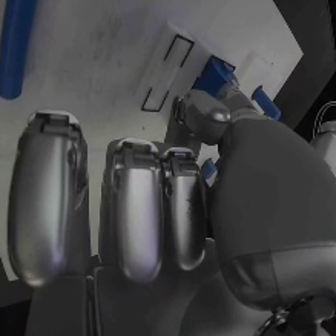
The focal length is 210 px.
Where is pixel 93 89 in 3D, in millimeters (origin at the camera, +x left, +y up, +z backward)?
(53, 41, -134)

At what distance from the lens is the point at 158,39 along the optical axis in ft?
0.436

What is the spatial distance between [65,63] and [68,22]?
0.022 metres

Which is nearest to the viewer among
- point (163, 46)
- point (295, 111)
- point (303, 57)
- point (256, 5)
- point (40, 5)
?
point (40, 5)

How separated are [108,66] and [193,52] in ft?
0.208

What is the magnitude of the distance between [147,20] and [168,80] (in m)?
0.041

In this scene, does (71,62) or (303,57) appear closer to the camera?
(71,62)

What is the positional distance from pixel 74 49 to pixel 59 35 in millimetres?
12

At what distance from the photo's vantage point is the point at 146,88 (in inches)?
5.81

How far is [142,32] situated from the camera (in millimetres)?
123

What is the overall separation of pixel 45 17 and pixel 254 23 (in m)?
0.179

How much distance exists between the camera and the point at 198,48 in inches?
5.56

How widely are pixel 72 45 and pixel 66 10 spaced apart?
0.060 ft

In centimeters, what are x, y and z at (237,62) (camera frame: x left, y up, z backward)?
(-7.1, 8.8, -19.4)

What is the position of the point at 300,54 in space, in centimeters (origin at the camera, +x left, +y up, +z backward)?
(-21.6, 14.5, -27.0)

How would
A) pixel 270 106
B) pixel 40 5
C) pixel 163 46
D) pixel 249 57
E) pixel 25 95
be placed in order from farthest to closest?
pixel 270 106 > pixel 249 57 > pixel 163 46 > pixel 25 95 > pixel 40 5

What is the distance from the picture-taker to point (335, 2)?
87.5 cm

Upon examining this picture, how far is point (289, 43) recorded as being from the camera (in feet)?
0.751

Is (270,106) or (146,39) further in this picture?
(270,106)

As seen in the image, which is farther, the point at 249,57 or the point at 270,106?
the point at 270,106

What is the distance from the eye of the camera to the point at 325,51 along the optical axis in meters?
0.338

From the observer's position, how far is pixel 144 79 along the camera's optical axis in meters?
0.147

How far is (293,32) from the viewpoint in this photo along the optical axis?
0.218 metres
